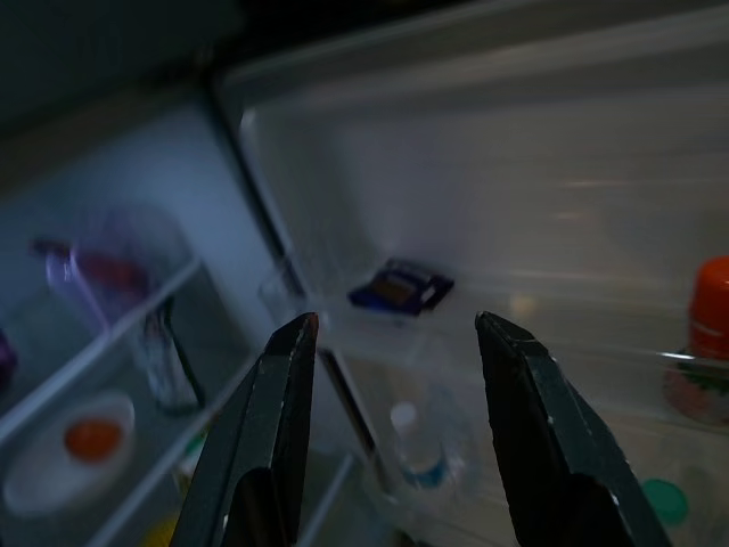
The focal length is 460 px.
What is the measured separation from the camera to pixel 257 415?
0.241 feet

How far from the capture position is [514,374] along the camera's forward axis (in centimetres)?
8.5

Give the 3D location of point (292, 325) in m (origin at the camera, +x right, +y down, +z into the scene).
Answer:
(-0.015, 0.011, 0.100)

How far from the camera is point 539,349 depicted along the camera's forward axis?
0.285ft

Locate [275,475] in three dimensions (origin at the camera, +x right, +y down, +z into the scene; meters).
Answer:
(-0.013, 0.030, 0.067)

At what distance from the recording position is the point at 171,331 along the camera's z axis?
1.856 ft

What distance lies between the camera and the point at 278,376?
81 millimetres

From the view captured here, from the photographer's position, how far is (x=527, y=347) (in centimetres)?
8.8

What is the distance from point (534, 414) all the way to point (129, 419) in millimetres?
611

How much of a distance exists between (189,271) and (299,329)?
0.49 metres

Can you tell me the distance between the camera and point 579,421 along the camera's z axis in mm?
71

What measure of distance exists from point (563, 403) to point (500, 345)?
2.1 centimetres

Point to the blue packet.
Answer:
(399, 287)

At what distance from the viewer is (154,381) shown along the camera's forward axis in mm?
561
